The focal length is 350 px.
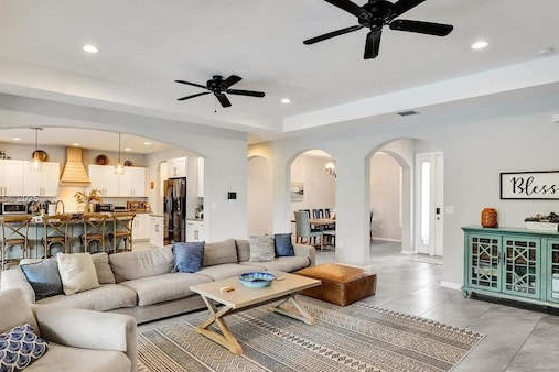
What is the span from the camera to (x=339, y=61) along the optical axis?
399 cm

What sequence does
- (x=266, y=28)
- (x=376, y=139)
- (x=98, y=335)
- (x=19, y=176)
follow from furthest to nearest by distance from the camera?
(x=19, y=176)
(x=376, y=139)
(x=266, y=28)
(x=98, y=335)

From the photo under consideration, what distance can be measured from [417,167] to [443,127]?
298 centimetres

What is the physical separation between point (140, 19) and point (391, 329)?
12.6 ft

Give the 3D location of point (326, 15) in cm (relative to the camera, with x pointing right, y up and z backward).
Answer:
(38, 141, -301)

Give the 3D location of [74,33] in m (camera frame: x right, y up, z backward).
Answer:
(-1.89, 1.40, -3.13)

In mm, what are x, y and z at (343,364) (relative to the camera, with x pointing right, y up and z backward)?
(528, -1503, -2939)

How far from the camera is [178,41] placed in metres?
3.38

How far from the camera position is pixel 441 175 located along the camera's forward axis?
8.15 meters

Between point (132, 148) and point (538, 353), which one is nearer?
point (538, 353)

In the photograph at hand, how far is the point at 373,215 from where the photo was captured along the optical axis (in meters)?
10.9

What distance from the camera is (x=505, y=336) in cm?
370

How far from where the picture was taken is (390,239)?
10.7 meters

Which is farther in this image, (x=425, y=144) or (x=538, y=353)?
(x=425, y=144)

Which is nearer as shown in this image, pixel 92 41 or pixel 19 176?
pixel 92 41

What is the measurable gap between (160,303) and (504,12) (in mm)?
4167

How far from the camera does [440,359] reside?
310 cm

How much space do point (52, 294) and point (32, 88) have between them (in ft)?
7.96

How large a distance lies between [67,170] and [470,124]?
9200mm

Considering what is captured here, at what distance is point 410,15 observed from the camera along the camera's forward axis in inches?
124

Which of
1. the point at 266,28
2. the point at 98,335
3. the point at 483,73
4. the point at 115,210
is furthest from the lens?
the point at 115,210

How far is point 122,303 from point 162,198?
6615 mm

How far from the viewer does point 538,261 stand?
4.50 metres
